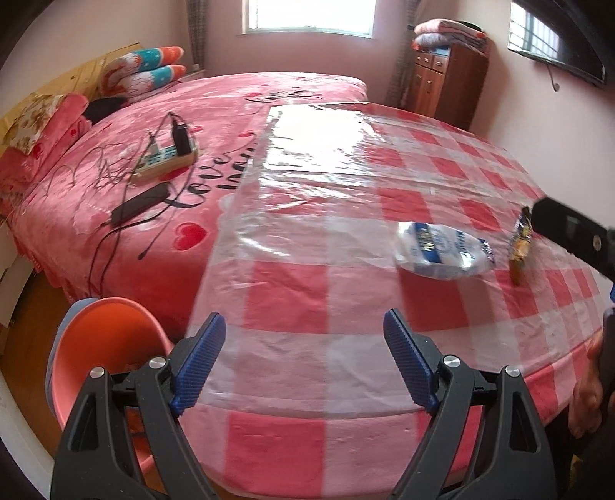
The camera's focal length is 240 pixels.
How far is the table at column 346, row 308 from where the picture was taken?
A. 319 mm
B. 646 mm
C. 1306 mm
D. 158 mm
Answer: D.
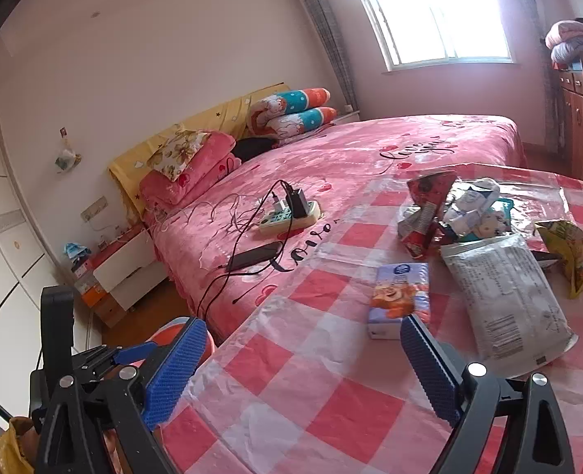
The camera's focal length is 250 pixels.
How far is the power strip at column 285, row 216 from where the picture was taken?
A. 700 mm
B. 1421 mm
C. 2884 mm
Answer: A.
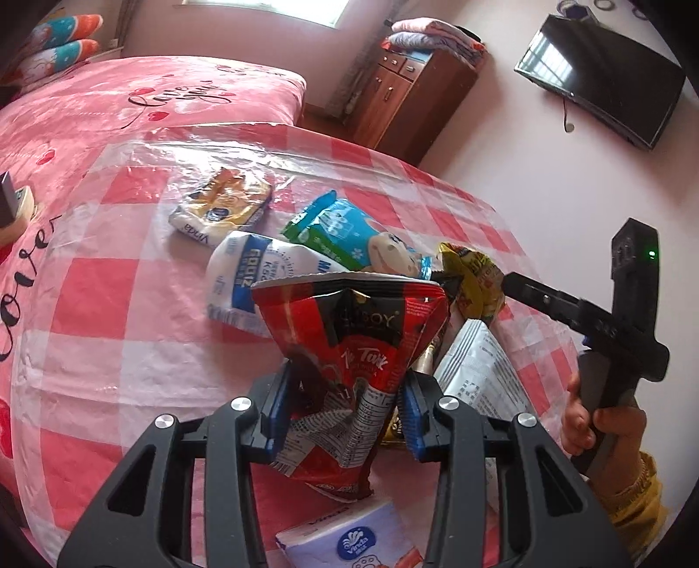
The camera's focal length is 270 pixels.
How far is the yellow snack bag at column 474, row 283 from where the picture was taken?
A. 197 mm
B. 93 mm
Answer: A.
